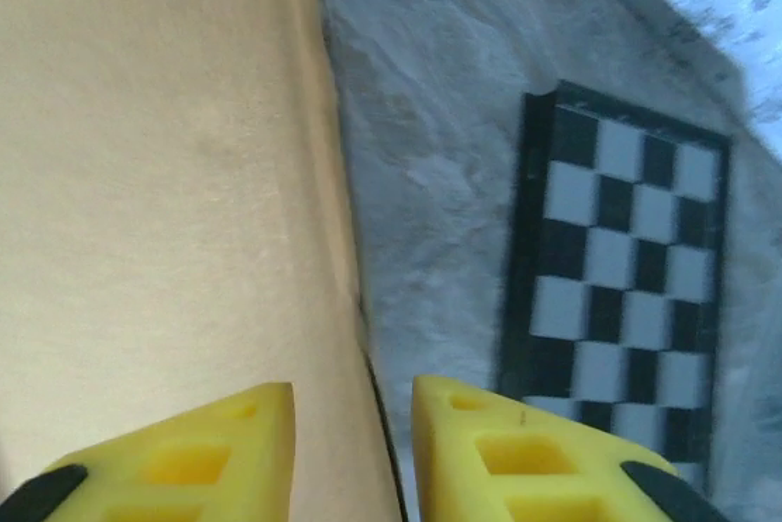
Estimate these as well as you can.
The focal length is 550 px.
Which way is the checkerboard at column 609, row 331, left or right of the gripper jaws?
Answer:
right
How far in the gripper's pointing direction does the checkerboard at column 609, row 331 lie beyond the fingertips? I need it in centimetres. Just the number.
Answer:
23.9
